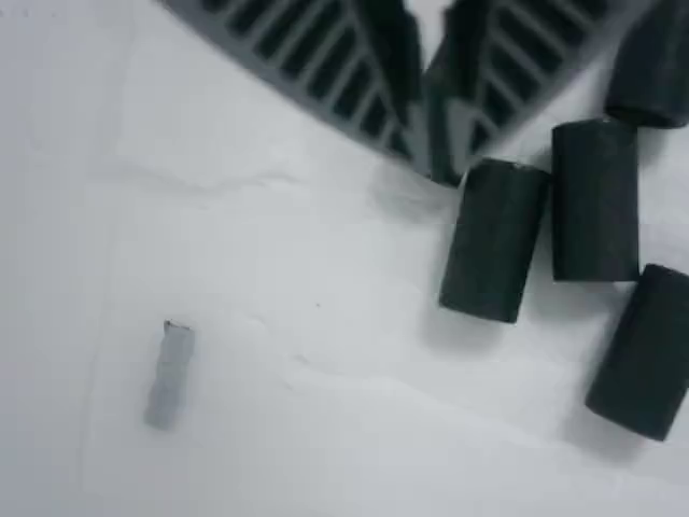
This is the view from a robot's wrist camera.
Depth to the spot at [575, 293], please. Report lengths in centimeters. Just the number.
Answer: 21.4
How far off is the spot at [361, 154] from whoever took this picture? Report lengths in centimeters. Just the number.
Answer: 21.6
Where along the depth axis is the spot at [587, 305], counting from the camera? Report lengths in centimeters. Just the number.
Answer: 21.4
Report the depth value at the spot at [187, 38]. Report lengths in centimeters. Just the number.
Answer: 21.7
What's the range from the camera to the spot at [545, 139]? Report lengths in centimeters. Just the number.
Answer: 20.6
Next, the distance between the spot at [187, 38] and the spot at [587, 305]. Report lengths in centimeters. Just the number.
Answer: 21.3
